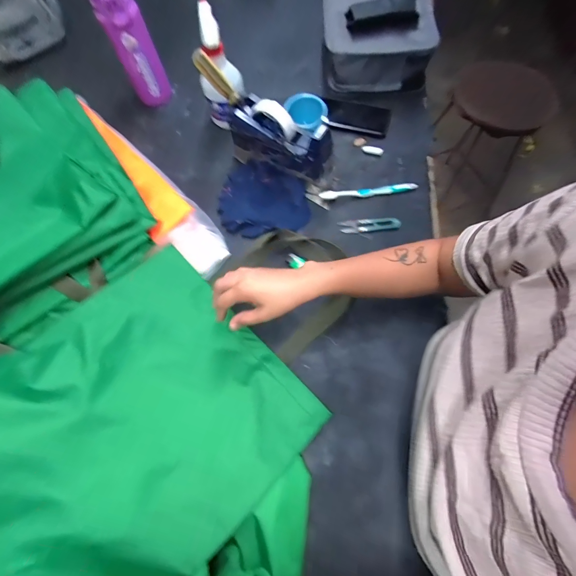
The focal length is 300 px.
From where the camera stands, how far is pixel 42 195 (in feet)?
1.514

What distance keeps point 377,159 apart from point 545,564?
23.58 inches

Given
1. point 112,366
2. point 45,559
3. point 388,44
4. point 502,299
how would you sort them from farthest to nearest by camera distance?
1. point 388,44
2. point 112,366
3. point 45,559
4. point 502,299

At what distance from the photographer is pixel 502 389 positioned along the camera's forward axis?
0.691ft

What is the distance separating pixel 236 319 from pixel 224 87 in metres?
0.389

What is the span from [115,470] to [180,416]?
3.61 inches

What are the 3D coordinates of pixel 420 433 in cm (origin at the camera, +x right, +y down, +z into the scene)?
(12.6, 13.8, 28.9)

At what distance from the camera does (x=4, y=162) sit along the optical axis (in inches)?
20.35

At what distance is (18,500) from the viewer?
1.093 ft

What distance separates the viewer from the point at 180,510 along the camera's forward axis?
35.6 cm

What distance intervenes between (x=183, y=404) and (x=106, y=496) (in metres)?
0.126

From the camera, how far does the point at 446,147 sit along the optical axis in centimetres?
143.6

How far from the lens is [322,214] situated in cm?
56.2

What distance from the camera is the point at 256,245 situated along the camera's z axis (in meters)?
0.536

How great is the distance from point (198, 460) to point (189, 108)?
713mm

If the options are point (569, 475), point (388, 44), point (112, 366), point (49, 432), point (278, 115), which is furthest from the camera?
point (388, 44)

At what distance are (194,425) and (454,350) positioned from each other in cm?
34.4

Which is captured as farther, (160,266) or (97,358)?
(160,266)

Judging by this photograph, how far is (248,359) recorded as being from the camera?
46.6cm

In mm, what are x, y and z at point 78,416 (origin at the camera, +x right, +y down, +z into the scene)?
(-280, 172, 407)

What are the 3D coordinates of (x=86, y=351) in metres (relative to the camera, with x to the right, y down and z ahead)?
(-0.298, 0.094, 0.451)

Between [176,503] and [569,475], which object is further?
[176,503]
